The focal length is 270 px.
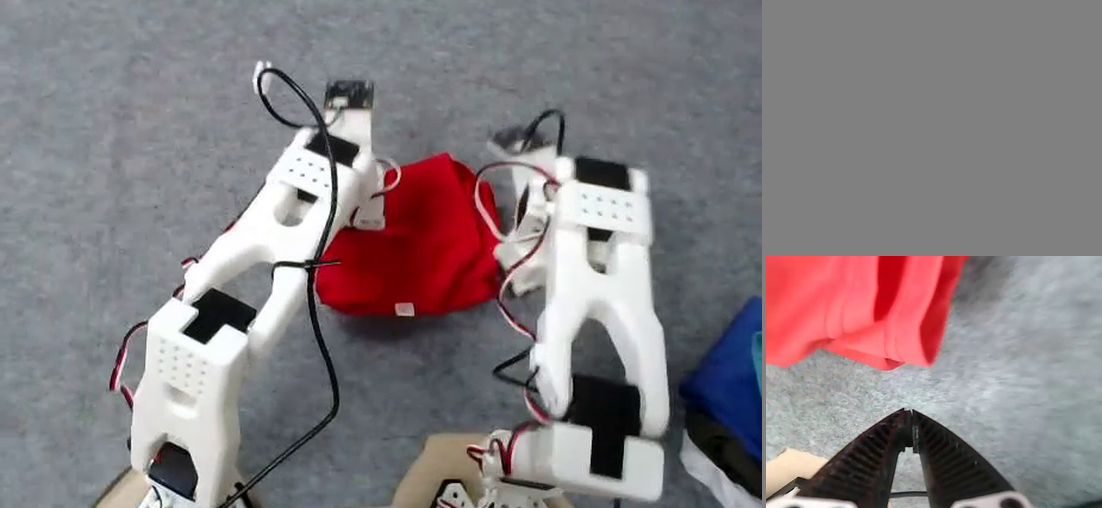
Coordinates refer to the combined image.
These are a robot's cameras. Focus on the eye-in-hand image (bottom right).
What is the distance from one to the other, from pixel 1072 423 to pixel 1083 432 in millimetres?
11

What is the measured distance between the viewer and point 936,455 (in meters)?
0.102

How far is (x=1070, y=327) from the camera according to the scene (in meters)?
0.149

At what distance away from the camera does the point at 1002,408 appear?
176mm

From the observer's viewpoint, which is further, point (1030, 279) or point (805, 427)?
point (805, 427)

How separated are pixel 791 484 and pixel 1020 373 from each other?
201 millimetres

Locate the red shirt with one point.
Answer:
(847, 298)

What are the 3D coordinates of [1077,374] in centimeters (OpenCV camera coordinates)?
(8.3, -0.4, 16.2)

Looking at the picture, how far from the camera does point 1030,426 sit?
0.593 ft

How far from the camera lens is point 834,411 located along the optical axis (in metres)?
0.184

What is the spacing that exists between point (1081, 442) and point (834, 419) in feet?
0.547

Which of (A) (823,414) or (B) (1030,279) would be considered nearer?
(B) (1030,279)

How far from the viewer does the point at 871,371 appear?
16.8cm

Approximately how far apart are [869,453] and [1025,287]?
0.357 ft

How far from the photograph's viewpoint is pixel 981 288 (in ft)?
0.462

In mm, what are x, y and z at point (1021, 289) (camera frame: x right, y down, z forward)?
(44, -47, 140)

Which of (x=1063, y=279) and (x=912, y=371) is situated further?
(x=912, y=371)

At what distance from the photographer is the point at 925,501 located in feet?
0.726
